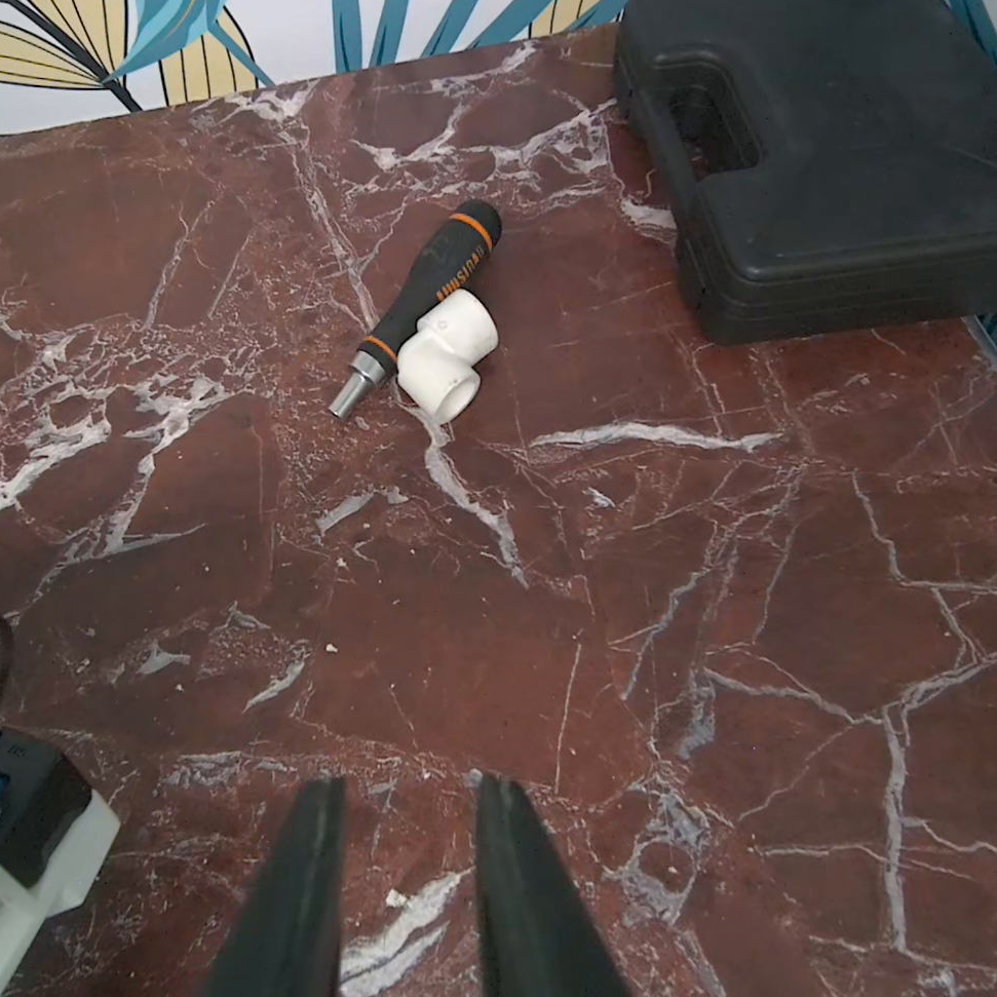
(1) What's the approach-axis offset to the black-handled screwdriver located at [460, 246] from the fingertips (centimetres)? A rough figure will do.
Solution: 34 cm.
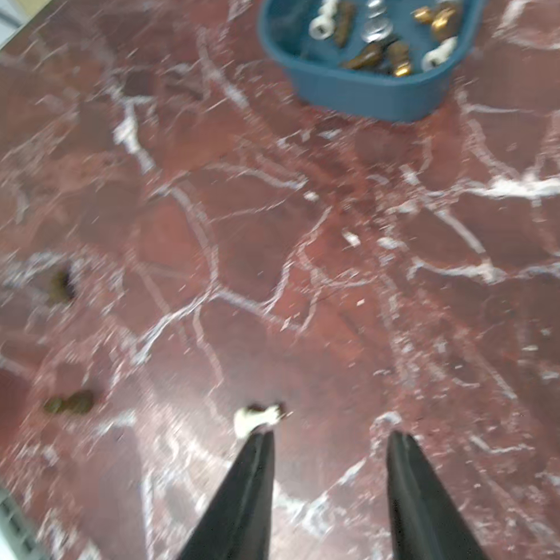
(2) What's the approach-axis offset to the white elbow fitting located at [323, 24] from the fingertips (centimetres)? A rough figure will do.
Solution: 34 cm.
